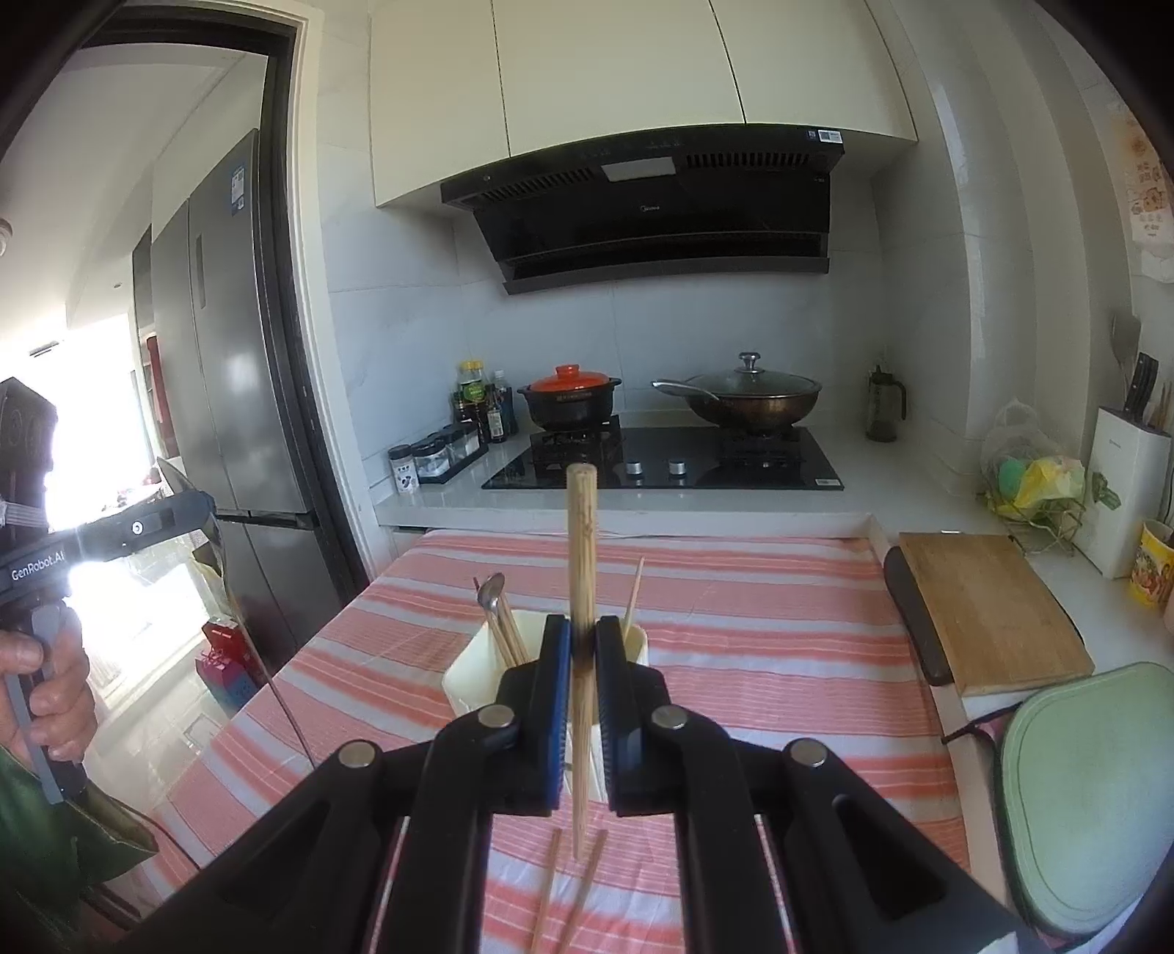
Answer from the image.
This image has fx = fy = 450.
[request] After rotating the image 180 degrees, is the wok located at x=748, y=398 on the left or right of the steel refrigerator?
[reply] Left.
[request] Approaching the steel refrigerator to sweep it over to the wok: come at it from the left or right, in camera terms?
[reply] Left.
